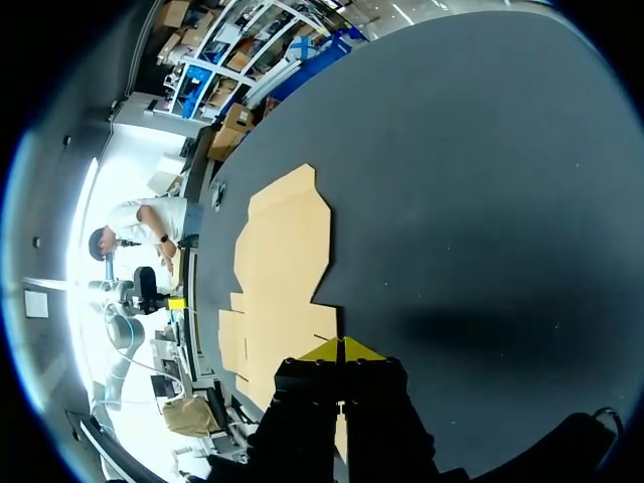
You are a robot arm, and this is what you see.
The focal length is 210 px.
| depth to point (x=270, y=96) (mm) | 1685 |
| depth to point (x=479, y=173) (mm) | 131 |
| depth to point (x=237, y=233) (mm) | 417 |
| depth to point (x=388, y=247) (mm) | 182 |
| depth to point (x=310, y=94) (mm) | 309 |
